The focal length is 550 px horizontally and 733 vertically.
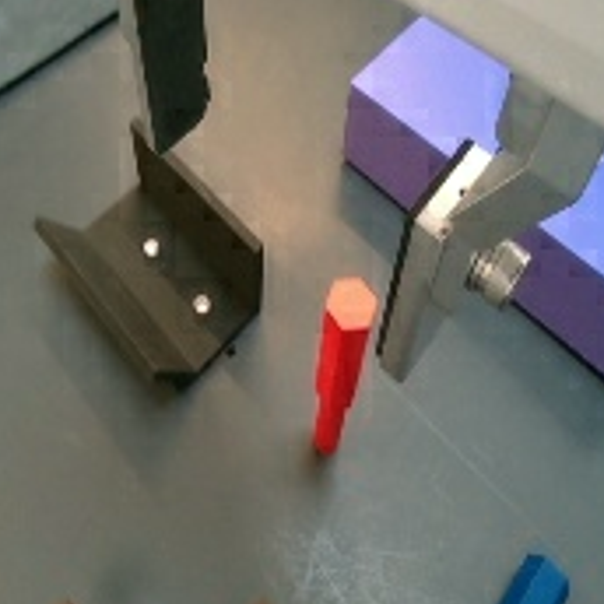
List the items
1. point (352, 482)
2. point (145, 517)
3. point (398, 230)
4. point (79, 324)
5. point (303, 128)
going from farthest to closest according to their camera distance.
point (303, 128) > point (398, 230) > point (79, 324) > point (352, 482) > point (145, 517)

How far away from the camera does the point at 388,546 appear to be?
0.971ft

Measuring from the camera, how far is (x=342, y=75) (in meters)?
0.47

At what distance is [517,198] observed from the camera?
100mm

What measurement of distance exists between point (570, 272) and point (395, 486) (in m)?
0.14

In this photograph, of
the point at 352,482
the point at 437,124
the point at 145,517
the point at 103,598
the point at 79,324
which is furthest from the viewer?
the point at 437,124

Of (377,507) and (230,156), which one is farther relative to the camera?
(230,156)

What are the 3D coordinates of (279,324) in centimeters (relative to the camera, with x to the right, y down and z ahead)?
(-1.5, 1.1, 35.5)

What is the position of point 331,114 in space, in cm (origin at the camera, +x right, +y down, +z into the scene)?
(2.3, -11.3, 45.1)

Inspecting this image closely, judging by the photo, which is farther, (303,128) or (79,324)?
(303,128)

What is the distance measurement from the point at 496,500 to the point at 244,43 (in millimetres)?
345

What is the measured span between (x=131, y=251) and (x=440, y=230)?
0.29 meters

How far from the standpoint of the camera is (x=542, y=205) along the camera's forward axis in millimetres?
99

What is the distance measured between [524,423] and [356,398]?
3.96 inches

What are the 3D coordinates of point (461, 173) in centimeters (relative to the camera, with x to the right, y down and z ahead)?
(3.2, -1.9, 11.3)

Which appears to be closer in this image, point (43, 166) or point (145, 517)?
point (145, 517)

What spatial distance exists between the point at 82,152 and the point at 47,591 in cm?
24.9

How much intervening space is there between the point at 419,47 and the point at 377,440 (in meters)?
0.22

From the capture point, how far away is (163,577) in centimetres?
27.7

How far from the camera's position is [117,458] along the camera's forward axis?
304 mm

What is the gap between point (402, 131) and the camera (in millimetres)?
375

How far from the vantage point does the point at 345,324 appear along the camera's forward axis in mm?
236

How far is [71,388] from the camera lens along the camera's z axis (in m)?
0.32
